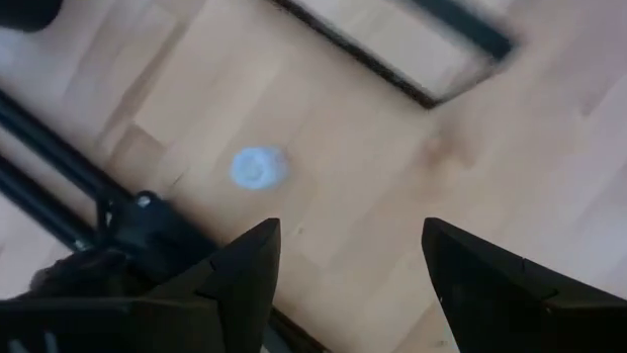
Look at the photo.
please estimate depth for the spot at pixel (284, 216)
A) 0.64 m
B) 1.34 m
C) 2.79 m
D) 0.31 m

D)

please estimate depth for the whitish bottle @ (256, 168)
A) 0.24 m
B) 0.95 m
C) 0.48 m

A)

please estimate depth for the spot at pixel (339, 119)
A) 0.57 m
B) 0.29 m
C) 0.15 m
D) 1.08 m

B)

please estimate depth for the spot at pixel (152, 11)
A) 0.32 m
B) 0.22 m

A)

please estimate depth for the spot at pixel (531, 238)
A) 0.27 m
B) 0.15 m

A)

